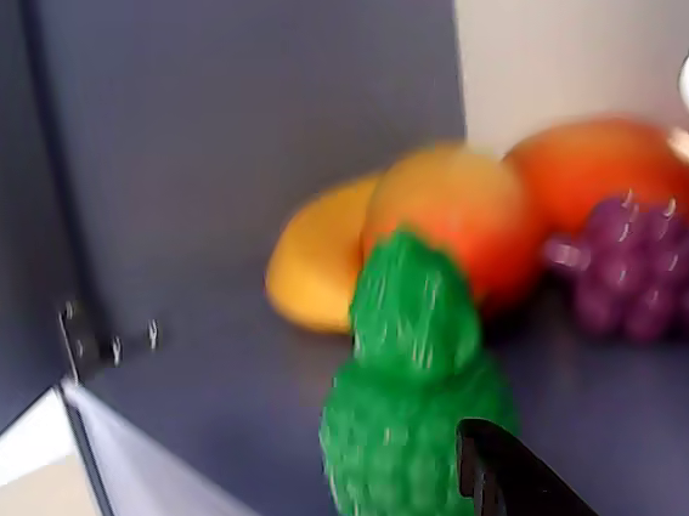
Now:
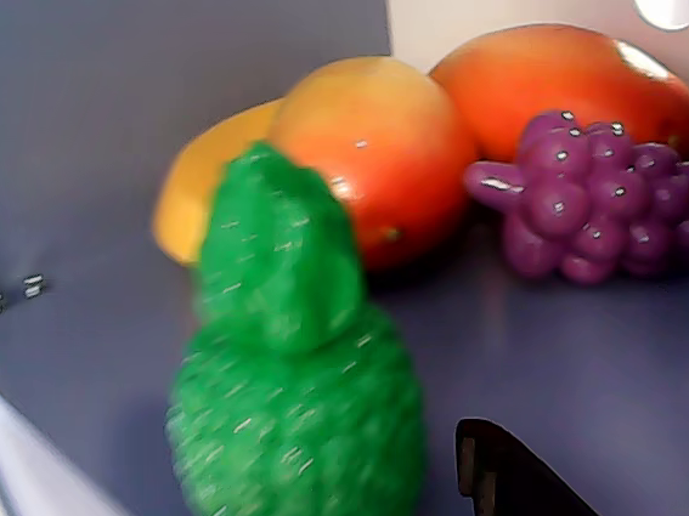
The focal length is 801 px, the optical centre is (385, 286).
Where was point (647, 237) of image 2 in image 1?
out of view
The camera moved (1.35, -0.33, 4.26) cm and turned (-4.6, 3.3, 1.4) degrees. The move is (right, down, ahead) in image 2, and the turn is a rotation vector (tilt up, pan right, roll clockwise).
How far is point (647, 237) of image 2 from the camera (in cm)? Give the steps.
Match in image 1: out of view, so can't triangulate
Depth: about 21.9 cm
